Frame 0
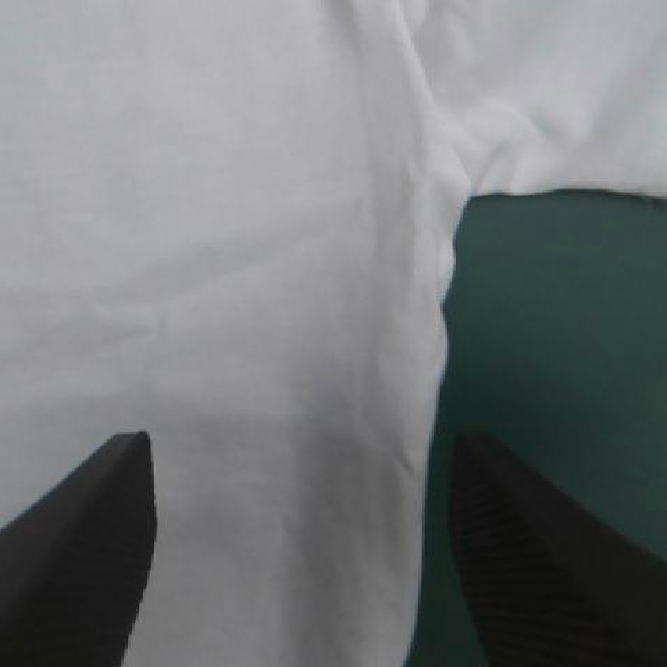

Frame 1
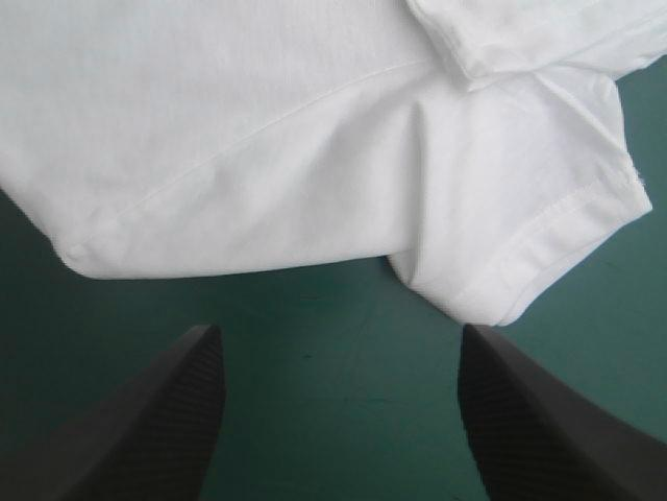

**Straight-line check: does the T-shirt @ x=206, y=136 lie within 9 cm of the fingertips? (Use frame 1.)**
No

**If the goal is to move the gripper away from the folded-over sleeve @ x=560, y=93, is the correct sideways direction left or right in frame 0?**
Left

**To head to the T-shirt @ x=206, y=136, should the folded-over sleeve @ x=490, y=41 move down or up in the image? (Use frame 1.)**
Down

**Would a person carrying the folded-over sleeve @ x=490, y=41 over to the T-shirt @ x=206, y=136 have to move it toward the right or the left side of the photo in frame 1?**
Left

